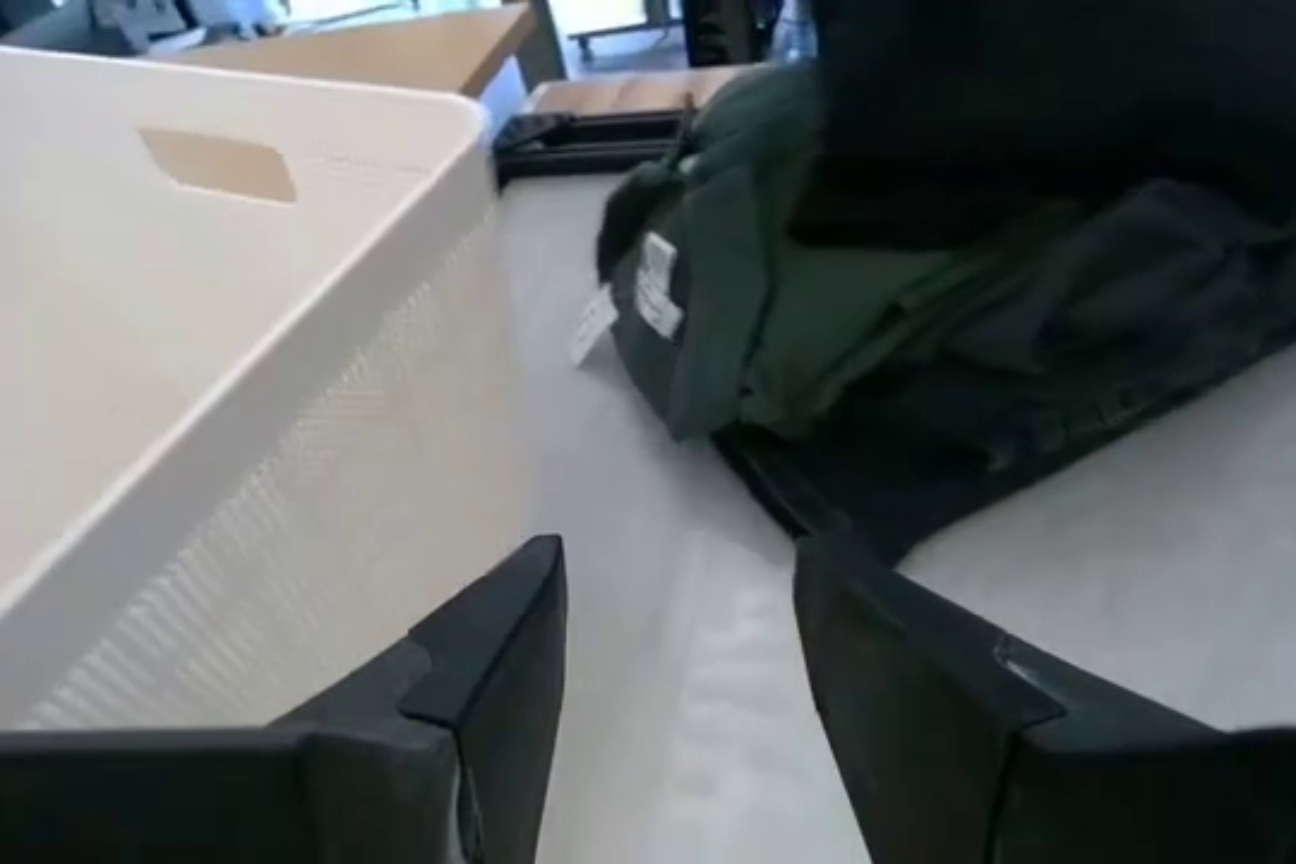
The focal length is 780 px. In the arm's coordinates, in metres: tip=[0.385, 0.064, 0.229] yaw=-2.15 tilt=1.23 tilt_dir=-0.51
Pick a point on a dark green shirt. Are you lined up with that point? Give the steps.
Dark green shirt: at (915, 286)
Spot straight below the gripper: below the picture
Gap right in the picture: about 0.100 m
Gap up in the picture: about 0.213 m
Picture right, in the arm's axes = (cos(yaw), sin(yaw)) = (cos(-2.15), sin(-2.15)) = (-0.547, -0.837)
Picture up, in the arm's axes = (-sin(yaw), cos(yaw)) = (0.837, -0.547)
Move = gap right * picture right + gap up * picture up = 0.100 * (-0.547, -0.837) + 0.213 * (0.837, -0.547) = (0.124, -0.200) m
Goal = tip + move = (0.385, 0.064) + (0.124, -0.200) = (0.509, -0.136) m
Distance to move = sqrt(0.124^2 + (-0.200)^2) = 0.235 m
Lined up (within 0.02 m)? 0.235 >= 0.02, so no
